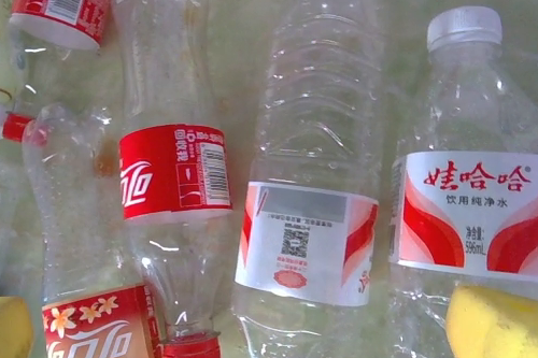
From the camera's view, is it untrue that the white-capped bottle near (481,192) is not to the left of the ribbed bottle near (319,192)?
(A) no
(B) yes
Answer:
A
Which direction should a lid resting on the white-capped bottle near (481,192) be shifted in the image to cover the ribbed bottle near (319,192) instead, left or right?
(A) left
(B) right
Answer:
A
